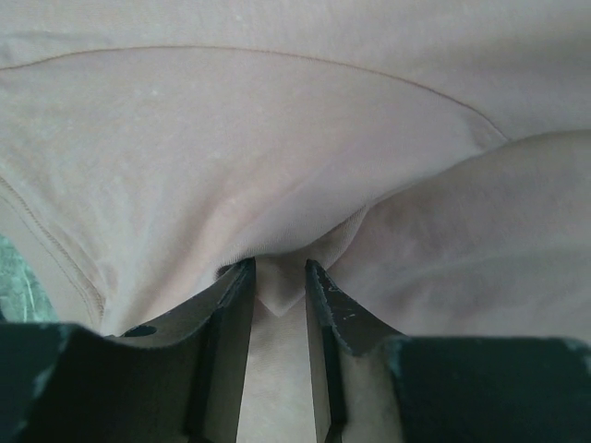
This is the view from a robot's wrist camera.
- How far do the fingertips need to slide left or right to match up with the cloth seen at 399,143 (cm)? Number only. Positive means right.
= 4.3
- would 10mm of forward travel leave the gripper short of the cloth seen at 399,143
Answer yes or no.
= yes
